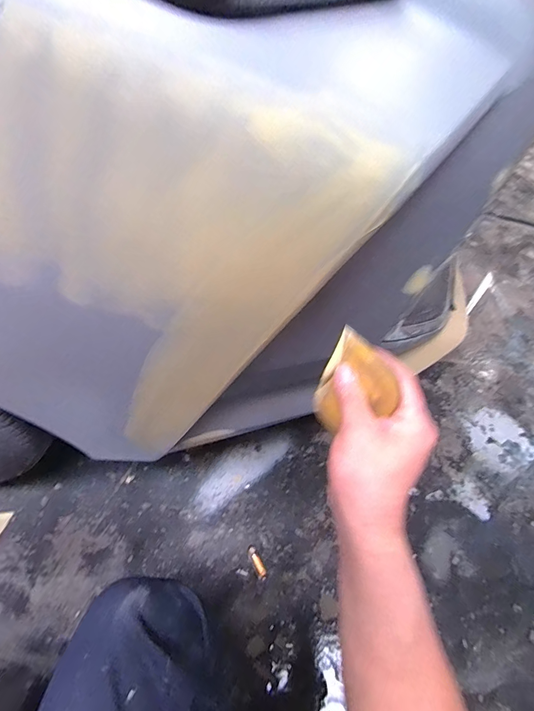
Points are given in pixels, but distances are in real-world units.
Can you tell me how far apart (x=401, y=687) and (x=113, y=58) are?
0.39 meters

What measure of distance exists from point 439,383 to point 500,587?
38.7 centimetres

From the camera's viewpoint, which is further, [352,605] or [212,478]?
[212,478]

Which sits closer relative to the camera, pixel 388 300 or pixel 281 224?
pixel 281 224

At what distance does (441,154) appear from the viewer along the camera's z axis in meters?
0.24

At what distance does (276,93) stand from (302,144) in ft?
0.08

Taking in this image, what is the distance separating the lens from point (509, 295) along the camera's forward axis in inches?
39.08

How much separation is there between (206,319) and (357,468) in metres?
0.15

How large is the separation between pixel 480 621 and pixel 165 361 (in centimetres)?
65.3

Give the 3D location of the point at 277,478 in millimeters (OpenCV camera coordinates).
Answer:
(21, 230, 710)

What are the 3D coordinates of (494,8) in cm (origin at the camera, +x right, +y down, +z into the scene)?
(17.4, -26.5, 28.8)

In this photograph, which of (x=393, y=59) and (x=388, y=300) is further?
(x=388, y=300)

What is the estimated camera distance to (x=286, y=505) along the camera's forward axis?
26.91 inches

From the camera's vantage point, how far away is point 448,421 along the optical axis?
78.0cm

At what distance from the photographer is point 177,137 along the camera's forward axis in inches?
7.21

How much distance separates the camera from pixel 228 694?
0.54m

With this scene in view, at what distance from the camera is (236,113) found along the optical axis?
0.18 meters

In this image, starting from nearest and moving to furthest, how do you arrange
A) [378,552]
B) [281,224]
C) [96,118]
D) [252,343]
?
[96,118], [281,224], [378,552], [252,343]

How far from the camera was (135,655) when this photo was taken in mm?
339

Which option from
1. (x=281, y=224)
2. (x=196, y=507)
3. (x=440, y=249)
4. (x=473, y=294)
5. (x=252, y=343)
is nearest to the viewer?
(x=281, y=224)

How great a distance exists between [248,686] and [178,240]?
634 mm

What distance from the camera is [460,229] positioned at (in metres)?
0.36

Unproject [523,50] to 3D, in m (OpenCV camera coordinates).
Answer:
(0.204, -0.242, 0.299)
